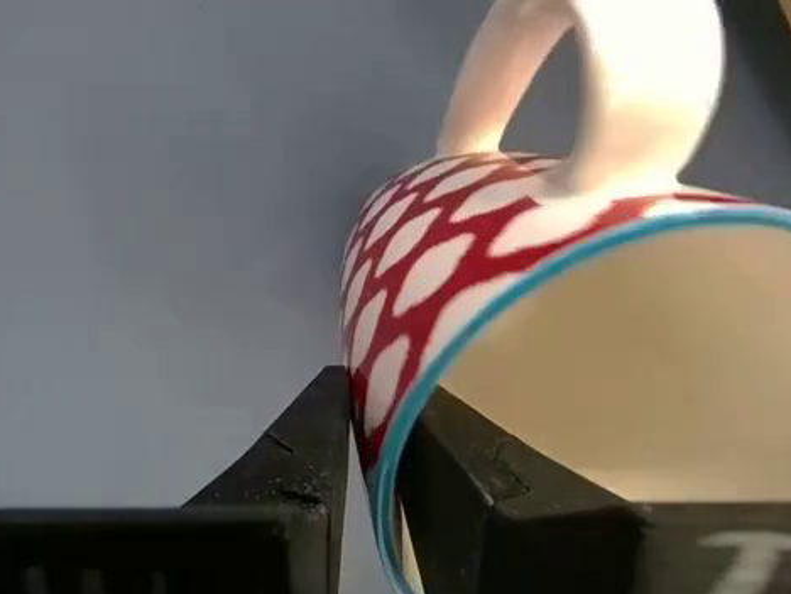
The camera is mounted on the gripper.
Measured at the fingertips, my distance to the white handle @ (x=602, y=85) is 6.5 centimeters.
